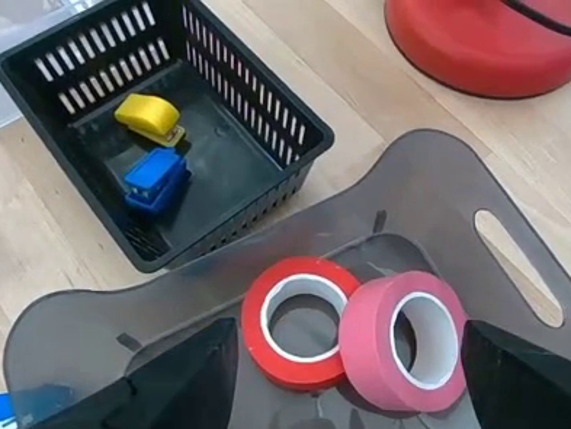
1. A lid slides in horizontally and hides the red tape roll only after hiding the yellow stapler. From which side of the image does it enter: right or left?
left
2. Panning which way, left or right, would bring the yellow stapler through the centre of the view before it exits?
left
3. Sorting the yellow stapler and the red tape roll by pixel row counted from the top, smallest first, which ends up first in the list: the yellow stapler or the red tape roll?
the yellow stapler
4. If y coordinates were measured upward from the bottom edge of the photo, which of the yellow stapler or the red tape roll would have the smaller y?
the red tape roll
